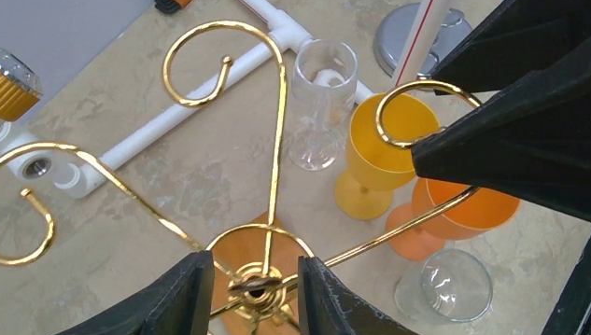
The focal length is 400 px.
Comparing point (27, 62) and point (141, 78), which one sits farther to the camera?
point (141, 78)

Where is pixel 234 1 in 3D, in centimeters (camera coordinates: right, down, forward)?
(-9.7, -26.2, 64.6)

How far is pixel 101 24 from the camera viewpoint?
579 millimetres

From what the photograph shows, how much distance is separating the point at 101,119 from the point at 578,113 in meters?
0.565

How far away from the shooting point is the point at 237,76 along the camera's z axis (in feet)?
1.866

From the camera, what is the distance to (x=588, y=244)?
50.9 cm

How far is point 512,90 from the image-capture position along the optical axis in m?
0.129

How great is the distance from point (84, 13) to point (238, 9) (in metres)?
0.223

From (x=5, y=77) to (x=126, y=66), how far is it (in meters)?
0.404

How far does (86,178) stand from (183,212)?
0.127 meters

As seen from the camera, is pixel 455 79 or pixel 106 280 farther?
pixel 106 280

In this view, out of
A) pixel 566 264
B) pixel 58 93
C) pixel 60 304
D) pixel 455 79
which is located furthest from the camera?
pixel 58 93

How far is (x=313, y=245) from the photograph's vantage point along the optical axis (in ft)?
1.624

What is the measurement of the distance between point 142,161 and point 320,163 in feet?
0.784

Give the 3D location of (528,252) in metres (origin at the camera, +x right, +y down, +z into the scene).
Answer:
(0.286, 0.105, 0.501)

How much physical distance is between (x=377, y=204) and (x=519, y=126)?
0.386 metres

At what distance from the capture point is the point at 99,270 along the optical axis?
18.63 inches

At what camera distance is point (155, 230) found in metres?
0.496

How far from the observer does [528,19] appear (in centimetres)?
15.8

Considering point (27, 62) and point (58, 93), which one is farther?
point (58, 93)

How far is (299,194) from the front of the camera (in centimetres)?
52.1

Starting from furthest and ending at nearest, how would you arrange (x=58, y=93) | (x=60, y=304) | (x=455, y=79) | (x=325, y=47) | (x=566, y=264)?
(x=58, y=93)
(x=566, y=264)
(x=60, y=304)
(x=325, y=47)
(x=455, y=79)

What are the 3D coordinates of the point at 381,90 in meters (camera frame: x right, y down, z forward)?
(0.121, -0.108, 0.589)
